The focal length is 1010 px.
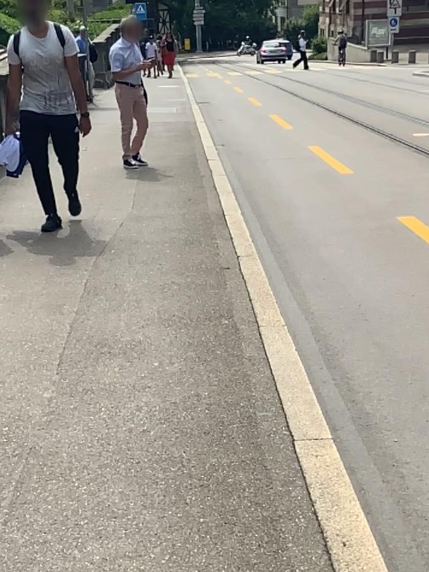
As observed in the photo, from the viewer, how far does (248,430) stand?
12.6 feet

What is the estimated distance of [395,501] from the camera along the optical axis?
11.4 ft

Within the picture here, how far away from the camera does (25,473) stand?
342 cm

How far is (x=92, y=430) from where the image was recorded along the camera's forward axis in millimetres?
3800

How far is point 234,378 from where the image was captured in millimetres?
4464
